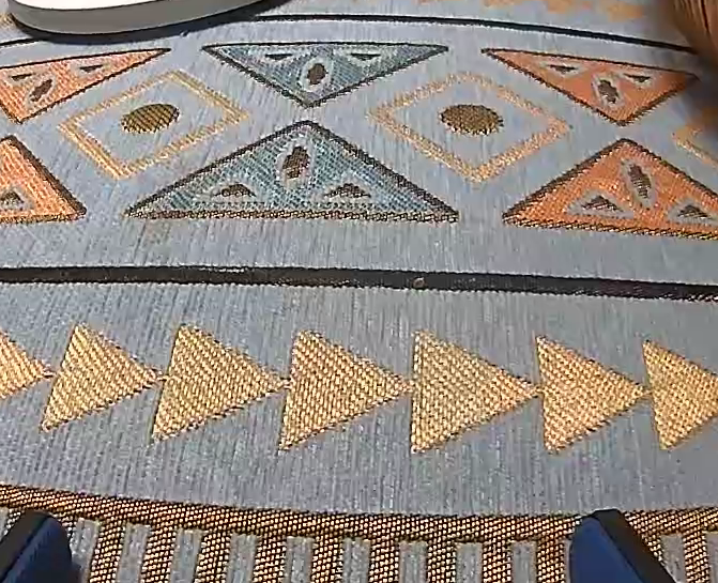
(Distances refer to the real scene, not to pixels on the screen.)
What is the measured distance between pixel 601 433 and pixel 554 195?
74mm

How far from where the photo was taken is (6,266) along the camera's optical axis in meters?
0.166

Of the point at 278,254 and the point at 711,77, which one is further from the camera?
the point at 711,77

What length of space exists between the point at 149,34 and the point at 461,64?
122 mm

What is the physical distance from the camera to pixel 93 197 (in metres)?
0.182

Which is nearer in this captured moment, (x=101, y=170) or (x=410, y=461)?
(x=410, y=461)

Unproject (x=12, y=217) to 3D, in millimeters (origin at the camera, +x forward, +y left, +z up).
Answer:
(178, 103, 23)

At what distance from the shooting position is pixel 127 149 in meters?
0.196

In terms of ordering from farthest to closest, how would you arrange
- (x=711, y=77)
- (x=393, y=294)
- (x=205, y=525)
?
(x=711, y=77) > (x=393, y=294) > (x=205, y=525)

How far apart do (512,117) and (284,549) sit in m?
0.149

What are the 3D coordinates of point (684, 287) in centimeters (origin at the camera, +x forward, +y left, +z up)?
(16.1, -8.7, 0.2)

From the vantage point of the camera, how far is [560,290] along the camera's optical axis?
0.526 feet

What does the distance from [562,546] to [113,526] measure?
0.298ft

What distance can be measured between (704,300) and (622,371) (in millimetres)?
37

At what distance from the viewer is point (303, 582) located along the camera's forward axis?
0.383 feet

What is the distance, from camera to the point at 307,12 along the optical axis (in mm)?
247

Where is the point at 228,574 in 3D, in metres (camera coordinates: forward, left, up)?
(0.117, 0.025, -0.054)

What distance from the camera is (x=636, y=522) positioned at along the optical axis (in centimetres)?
12.2

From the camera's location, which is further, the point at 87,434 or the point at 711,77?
the point at 711,77

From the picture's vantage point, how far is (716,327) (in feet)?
0.503

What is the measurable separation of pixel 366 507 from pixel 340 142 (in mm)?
112

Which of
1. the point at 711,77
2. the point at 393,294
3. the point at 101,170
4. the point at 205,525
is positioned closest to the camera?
the point at 205,525

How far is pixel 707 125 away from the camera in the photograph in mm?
207
